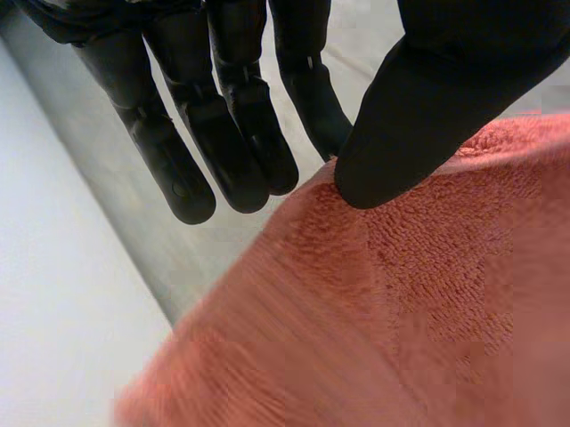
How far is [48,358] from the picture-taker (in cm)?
46.4

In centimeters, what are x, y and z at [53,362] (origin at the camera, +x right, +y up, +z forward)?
(-31.2, -19.7, 46.6)

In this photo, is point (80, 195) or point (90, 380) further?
point (80, 195)

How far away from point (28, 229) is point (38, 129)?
1.114 feet

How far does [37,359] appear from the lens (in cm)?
45.4

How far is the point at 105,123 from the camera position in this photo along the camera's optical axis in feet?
2.64

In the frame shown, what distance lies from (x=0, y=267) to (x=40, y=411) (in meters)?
0.22

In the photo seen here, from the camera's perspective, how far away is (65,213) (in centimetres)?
65.5

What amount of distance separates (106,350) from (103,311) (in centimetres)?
6.7

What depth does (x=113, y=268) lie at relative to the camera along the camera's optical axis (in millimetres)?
631

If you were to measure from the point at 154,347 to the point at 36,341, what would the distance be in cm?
16.6

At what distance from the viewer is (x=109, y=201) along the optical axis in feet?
2.39

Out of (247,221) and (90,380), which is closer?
(90,380)

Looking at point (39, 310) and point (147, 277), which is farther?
point (147, 277)

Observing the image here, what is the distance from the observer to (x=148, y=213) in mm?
688

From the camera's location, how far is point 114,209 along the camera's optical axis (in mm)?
716

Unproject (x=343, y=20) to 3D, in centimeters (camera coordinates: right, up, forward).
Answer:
(11.5, 39.3, 69.6)

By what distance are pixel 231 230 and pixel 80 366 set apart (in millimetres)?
300

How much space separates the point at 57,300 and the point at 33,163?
0.33 meters

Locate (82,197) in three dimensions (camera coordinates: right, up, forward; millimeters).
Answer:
(-420, 40, 717)

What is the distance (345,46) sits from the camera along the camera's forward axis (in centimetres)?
67.6

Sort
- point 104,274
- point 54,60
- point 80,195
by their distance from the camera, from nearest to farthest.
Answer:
point 104,274 < point 80,195 < point 54,60

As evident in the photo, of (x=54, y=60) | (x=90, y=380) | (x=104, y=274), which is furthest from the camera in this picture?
(x=54, y=60)
